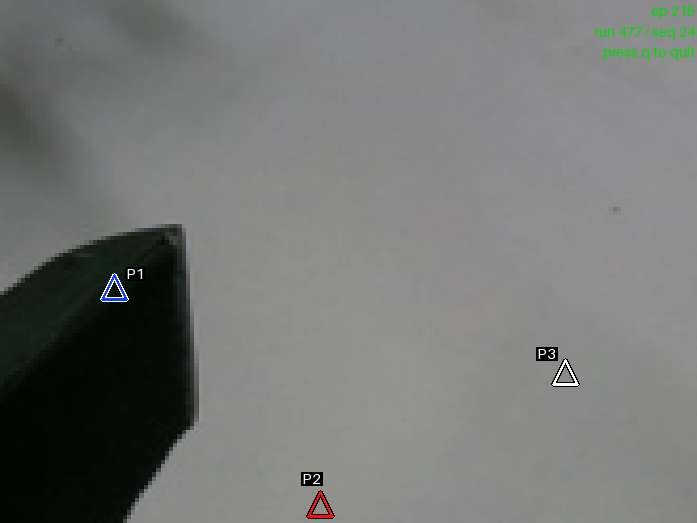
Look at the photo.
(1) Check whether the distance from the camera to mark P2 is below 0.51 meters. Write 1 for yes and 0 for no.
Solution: 1
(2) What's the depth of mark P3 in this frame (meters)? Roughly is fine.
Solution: approximately 0.24 meters
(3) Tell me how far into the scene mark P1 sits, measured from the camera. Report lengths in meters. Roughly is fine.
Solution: approximately 0.08 meters
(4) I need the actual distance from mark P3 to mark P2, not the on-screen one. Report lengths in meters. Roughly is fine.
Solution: approximately 0.08 meters
